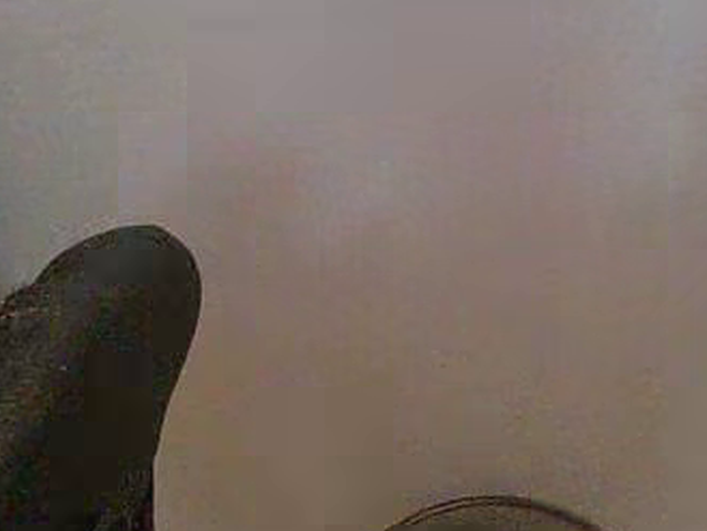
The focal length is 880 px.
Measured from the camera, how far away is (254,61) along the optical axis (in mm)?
453

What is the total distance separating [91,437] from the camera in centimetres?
7.4

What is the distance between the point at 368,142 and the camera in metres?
0.493

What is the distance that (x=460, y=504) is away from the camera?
763mm

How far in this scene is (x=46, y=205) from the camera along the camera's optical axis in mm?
515

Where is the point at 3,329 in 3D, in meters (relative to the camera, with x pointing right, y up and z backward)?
(-0.029, -0.005, -0.076)

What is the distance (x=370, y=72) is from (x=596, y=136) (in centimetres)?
13.5

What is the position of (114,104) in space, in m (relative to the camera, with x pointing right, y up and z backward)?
(-0.125, 0.085, -0.469)

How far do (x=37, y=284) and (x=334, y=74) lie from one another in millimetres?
389

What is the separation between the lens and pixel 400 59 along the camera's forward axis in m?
0.454

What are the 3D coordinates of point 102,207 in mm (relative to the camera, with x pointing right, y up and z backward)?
(-144, 34, -518)

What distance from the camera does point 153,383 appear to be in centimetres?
8.9

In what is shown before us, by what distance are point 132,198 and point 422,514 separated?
1.326 feet

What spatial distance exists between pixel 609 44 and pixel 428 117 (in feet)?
0.337

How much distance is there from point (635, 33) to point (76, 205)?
323 mm

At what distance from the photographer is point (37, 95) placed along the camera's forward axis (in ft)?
1.525

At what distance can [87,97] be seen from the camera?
466 mm
